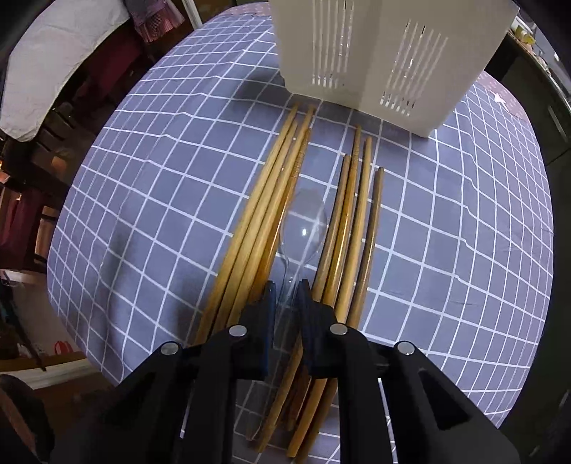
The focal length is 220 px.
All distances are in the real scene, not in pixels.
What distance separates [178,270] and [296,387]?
11.1cm

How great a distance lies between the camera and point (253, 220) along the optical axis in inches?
5.41

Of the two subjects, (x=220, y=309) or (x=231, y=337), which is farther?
(x=220, y=309)

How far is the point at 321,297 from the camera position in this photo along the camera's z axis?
0.416ft

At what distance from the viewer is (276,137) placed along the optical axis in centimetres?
15.3

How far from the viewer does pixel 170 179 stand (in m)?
0.15

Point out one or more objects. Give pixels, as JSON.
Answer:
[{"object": "clear plastic spoon", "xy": [303, 228]}]

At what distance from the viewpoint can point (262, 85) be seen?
0.17 metres

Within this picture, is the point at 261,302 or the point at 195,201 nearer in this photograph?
the point at 261,302

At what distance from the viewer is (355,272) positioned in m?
0.13

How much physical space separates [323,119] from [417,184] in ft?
0.28

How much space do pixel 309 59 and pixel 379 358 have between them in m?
0.18

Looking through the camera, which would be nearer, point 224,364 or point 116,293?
point 224,364

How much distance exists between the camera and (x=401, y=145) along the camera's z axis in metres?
0.14

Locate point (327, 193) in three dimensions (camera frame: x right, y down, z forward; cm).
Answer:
(2.9, -2.8, 14.1)

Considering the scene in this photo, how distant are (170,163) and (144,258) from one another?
0.08 meters

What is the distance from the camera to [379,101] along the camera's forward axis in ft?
0.43

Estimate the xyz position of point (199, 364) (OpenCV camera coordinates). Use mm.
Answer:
(-28, 43, 61)
